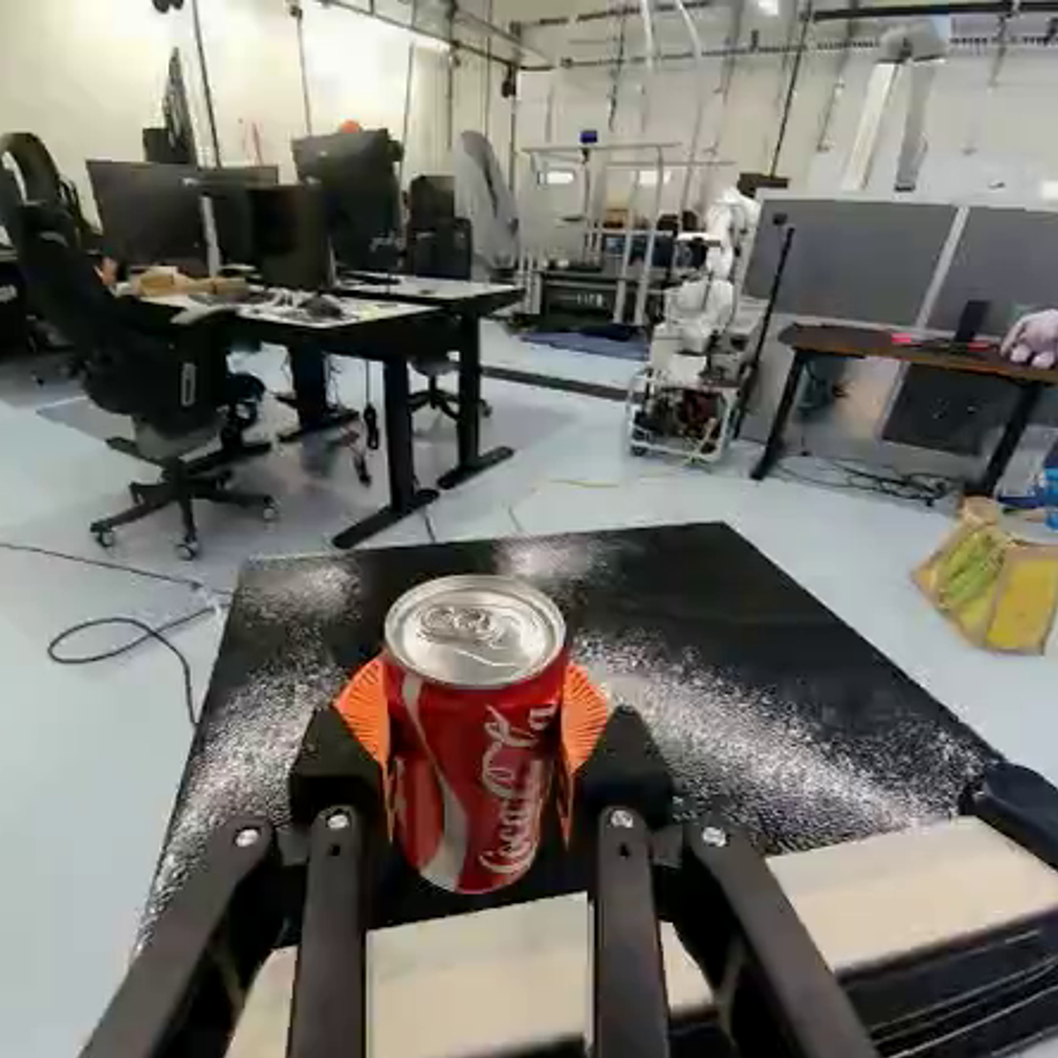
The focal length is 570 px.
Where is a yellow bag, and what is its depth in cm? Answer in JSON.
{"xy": [994, 581], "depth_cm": 170.1}
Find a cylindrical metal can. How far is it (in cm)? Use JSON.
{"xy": [471, 640], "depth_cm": 16.4}
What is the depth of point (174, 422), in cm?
188.4
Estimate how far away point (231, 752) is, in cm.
32.4
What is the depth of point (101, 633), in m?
1.657
